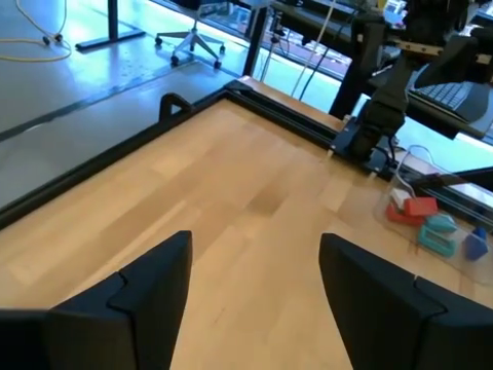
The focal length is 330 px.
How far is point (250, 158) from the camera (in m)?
0.706
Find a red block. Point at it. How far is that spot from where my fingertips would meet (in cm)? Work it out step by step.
Where the fingertips would meet: pixel (254, 246), depth ≈ 11.0 cm
Red block: pixel (420, 207), depth ≈ 64.7 cm
Forward = object depth - fingertip depth = 64.7 - 11.0 = 53.7 cm
Right of the fingertips ≈ 37.5 cm
Down from the fingertips ≈ 1.8 cm
Distance = √(forward² + right² + down²) = √(53.7² + 37.5² + 1.8²) = 65.5 cm
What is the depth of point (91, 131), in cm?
201.5
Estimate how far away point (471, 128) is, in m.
0.890
